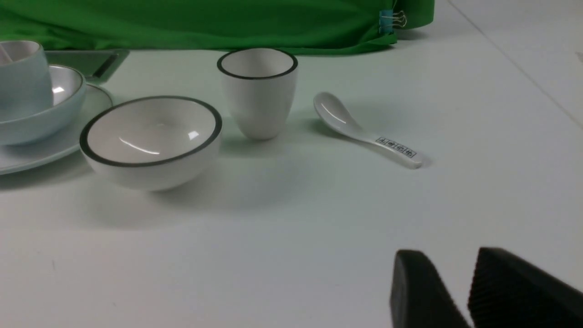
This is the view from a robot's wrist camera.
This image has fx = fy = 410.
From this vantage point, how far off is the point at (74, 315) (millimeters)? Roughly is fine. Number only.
261
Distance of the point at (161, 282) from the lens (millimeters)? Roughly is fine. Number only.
283
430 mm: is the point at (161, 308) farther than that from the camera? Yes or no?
No
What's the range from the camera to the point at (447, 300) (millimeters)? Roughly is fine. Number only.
88
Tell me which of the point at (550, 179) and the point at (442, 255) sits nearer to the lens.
point at (442, 255)
